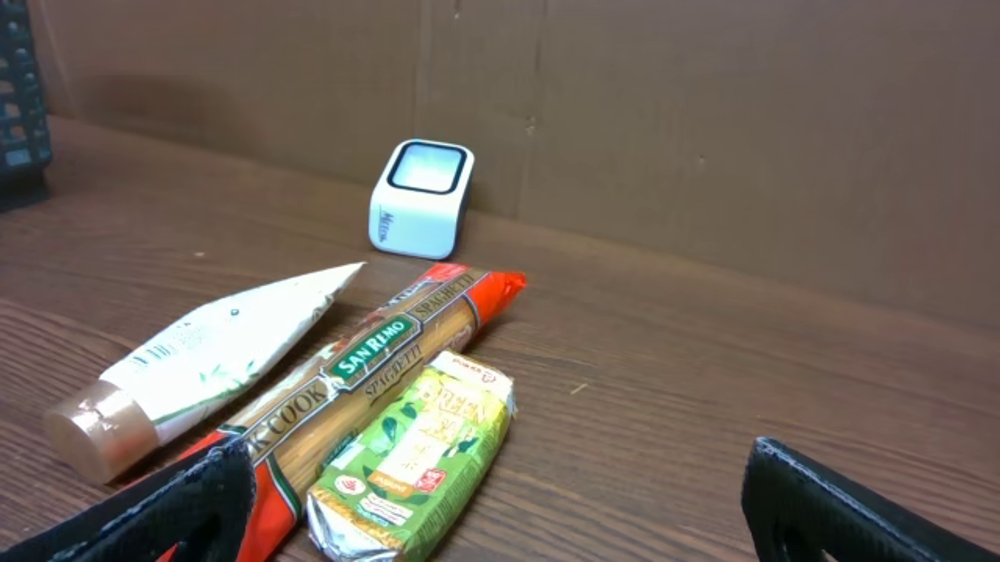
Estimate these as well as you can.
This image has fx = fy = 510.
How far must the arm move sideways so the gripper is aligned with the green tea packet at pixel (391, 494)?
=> Lining my fingers up with the green tea packet at pixel (391, 494) takes a sideways move of 0.051 m to the left.
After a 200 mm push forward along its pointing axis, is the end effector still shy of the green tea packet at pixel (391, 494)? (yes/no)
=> no
